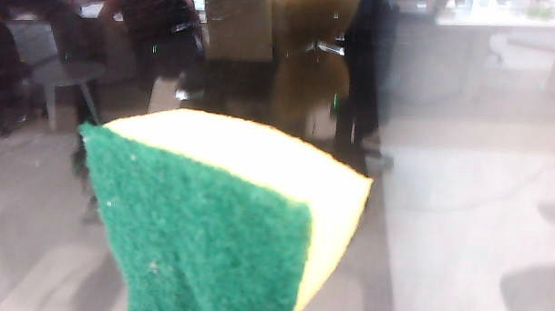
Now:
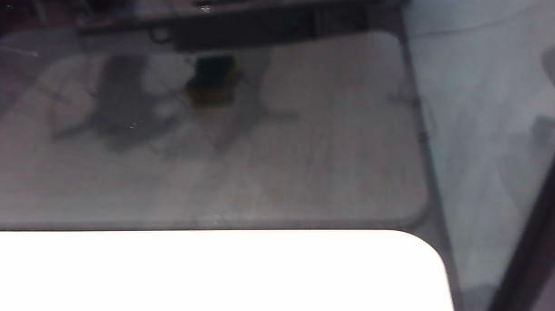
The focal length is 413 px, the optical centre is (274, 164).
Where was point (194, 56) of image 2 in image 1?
hidden
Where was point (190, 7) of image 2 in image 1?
hidden
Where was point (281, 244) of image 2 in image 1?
out of view
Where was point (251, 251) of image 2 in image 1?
out of view
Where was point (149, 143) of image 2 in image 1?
out of view
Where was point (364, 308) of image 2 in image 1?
out of view
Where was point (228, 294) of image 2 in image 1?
out of view
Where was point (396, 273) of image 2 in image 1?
out of view
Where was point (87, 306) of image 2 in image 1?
out of view
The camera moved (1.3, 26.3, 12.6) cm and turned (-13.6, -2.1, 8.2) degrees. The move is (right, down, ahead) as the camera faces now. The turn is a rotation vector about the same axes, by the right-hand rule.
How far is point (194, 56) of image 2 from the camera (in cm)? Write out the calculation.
Match in image 1: hidden, so can't triangulate
Estimated depth: about 82.4 cm
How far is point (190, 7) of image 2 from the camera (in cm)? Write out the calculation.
Match in image 1: hidden, so can't triangulate
Estimated depth: about 95.4 cm
